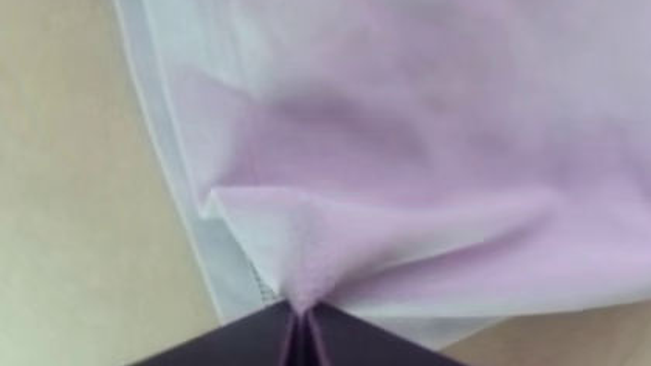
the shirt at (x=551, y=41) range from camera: 132 millimeters
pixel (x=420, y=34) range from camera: 125 millimeters
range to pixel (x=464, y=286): 141 millimeters
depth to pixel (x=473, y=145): 135 millimeters
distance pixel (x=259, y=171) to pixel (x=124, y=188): 34 millimeters
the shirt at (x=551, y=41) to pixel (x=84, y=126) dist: 122 millimeters
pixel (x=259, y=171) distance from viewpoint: 126 millimeters
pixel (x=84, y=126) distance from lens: 118 millimeters
